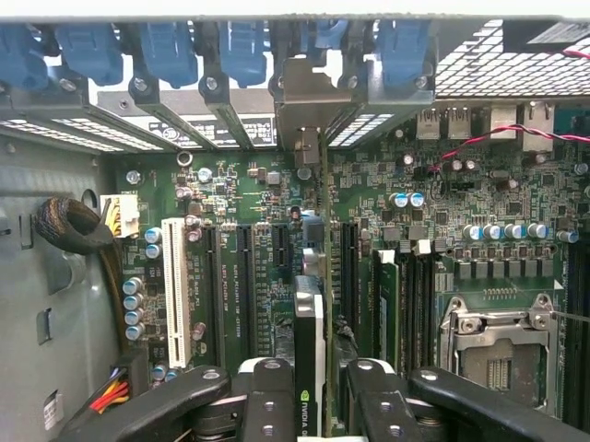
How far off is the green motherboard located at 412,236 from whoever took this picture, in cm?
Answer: The depth is 21.8 cm.
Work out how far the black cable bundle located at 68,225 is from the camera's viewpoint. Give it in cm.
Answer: Depth: 15.3 cm.
